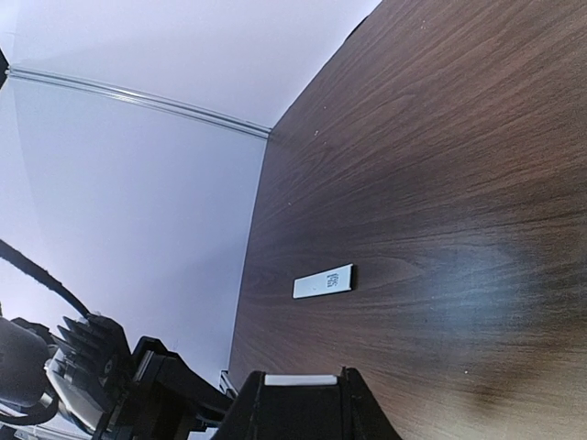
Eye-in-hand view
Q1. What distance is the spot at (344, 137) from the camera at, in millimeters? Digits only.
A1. 434

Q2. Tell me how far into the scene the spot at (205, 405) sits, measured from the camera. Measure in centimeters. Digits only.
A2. 15.2

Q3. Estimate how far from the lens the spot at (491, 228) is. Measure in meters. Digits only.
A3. 0.188

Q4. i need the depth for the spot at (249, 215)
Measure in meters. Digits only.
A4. 0.884

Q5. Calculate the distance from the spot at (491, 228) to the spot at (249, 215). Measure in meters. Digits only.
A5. 0.748

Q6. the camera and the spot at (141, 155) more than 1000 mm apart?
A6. no

